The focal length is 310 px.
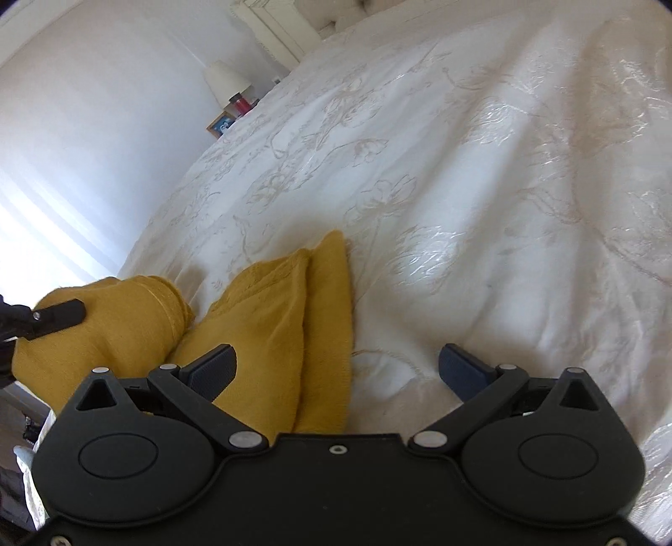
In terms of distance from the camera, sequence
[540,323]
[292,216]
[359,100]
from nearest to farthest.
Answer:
1. [540,323]
2. [292,216]
3. [359,100]

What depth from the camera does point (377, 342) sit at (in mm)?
167

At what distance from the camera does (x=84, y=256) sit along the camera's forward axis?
3.723 feet

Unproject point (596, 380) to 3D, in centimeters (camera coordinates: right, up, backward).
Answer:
(9.7, -4.0, -8.4)

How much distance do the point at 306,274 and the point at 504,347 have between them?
0.471 feet

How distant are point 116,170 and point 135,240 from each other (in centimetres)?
37.7

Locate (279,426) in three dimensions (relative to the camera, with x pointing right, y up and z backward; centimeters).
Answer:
(-3.2, -8.0, -15.0)

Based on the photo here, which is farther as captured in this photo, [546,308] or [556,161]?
[556,161]

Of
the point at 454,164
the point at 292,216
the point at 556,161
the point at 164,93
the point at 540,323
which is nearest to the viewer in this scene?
the point at 540,323

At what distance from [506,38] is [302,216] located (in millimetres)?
306

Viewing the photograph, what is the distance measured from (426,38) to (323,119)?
7.86 inches

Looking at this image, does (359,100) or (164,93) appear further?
(164,93)

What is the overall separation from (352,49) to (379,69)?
0.357 m

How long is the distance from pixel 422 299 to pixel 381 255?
0.162 feet

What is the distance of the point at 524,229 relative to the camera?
145mm

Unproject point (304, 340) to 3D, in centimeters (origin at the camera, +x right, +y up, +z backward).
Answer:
(-2.1, -3.9, -18.7)

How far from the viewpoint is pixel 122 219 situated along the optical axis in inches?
49.54

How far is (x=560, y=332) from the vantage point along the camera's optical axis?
4.18 inches

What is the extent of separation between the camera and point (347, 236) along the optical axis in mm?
238

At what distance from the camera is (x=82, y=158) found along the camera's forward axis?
1067 mm

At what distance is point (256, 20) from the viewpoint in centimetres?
100.2

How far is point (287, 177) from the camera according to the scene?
35.8 cm

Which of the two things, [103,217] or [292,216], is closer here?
[292,216]
